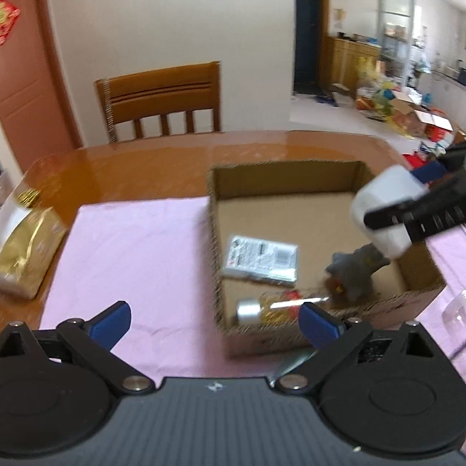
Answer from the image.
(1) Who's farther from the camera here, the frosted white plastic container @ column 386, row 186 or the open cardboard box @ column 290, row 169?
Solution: Probably the open cardboard box.
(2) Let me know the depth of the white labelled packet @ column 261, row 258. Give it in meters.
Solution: The white labelled packet @ column 261, row 258 sits about 0.308 meters away.
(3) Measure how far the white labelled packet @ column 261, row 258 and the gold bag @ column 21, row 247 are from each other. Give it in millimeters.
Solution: The distance is about 327 millimeters.
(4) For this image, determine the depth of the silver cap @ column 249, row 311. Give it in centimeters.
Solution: Its depth is about 23.9 centimeters.
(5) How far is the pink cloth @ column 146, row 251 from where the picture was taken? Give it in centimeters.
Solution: 36.3 centimeters from the camera.
